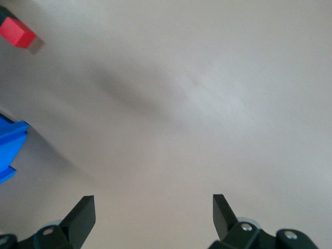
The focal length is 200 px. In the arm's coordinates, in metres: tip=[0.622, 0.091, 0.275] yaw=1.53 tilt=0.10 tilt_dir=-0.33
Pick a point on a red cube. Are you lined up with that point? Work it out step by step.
Red cube: at (17, 32)
Going straight down, the gripper lands at: (164, 125)
Offset right in the picture ≈ -0.264 m
Offset up in the picture ≈ 0.184 m
Picture right, in the arm's axes = (cos(yaw), sin(yaw)) = (cos(1.53), sin(1.53)) = (0.041, 0.999)
Picture up, in the arm's axes = (-sin(yaw), cos(yaw)) = (-0.999, 0.041)
Move = offset right · picture right + offset up · picture up = -0.264 · (0.041, 0.999) + 0.184 · (-0.999, 0.041) = (-0.195, -0.256) m
Target = tip + move = (0.622, 0.091) + (-0.195, -0.256) = (0.427, -0.165) m
Distance to move = √((-0.195)² + (-0.256)²) = 0.322 m
Lined up (within 0.02 m)? 0.322 ≥ 0.02, so no
